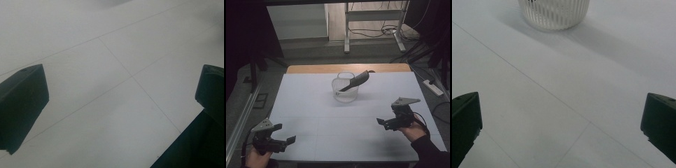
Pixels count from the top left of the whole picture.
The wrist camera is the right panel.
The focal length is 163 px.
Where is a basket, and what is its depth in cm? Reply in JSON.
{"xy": [554, 13], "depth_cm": 24.6}
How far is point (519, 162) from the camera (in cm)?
18.1
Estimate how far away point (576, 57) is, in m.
0.248
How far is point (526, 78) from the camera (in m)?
0.236
